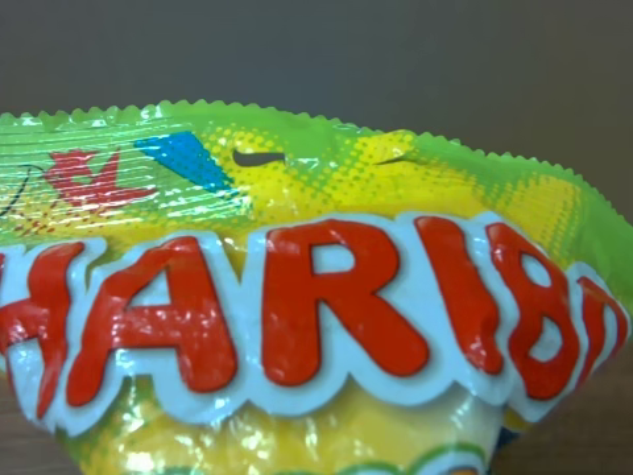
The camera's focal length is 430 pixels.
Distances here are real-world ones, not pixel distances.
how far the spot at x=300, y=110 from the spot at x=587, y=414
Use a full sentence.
A straight line from the spot at x=300, y=110 to the spot at x=587, y=414 would be 9.0 in long.
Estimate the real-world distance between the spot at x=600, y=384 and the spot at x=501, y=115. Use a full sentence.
The actual distance between the spot at x=600, y=384 and the spot at x=501, y=115 is close to 7.2 in.
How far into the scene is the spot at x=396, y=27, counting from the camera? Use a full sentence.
From the viewpoint of this photo, the spot at x=396, y=27 is 6.0 in away.
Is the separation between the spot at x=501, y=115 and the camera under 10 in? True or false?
True.
